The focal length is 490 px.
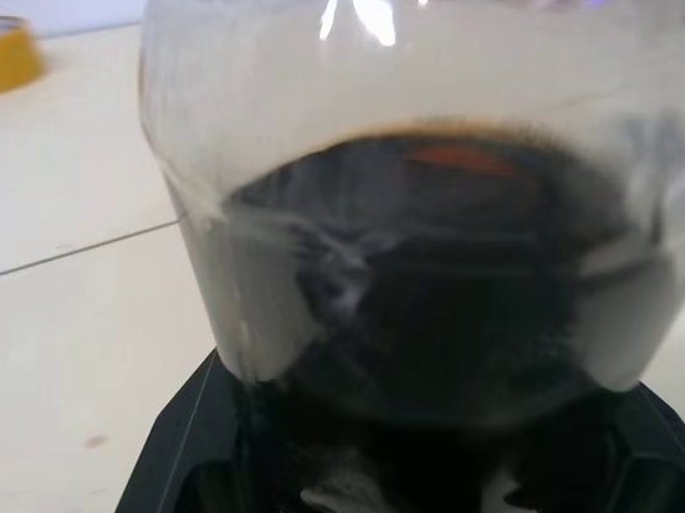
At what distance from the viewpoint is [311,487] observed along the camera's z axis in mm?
63

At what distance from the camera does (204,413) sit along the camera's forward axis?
0.069 m

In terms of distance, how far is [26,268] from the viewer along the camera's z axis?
225 mm

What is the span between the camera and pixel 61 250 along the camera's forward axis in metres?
0.234
